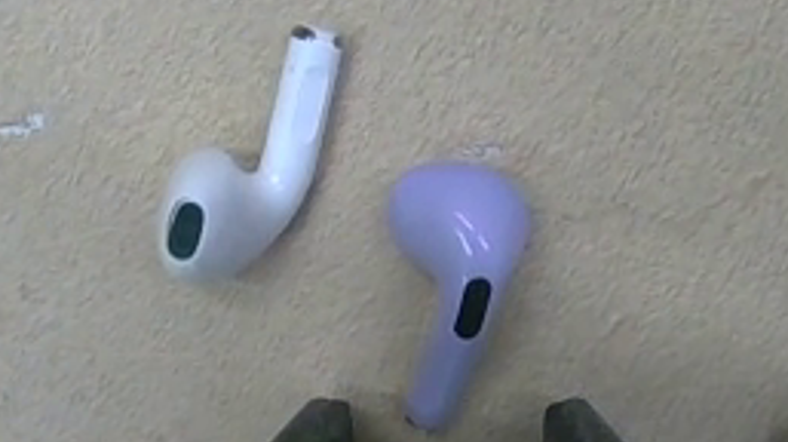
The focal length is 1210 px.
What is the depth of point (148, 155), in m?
0.144
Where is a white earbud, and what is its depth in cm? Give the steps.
Position in the image: (225, 213)
Edges: (168, 269), (337, 74)
Size in pixels = √((337 - 168)² + (269 - 74)²) = 258 px
Actual size ≈ 3.0 cm
Depth = focal length · actual size / size in pixels = 1210 · 3.0 / 258 = 14.1 cm
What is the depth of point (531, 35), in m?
0.142
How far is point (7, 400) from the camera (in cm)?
15.1
